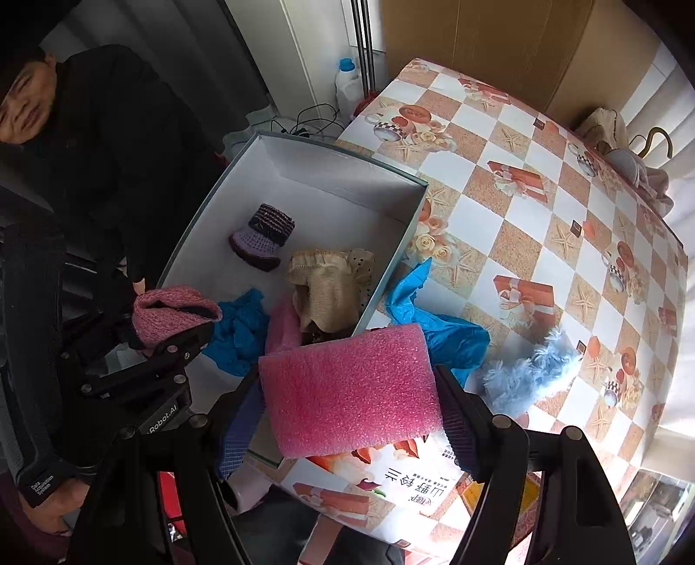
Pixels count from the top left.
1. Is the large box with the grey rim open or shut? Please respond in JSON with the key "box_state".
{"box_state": "open"}
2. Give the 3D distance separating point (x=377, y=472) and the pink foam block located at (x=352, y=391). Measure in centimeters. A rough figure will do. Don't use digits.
sixteen centimetres
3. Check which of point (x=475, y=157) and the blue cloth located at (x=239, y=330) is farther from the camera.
point (x=475, y=157)
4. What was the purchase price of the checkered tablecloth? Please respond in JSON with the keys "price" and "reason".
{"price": null, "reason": "The price cannot be determined from the photo."}
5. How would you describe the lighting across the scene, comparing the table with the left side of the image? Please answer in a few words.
Bright table, darker left side.
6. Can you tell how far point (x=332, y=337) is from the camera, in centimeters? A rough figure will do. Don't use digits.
twenty-three centimetres
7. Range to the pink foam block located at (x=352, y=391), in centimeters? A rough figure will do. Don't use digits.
ten centimetres
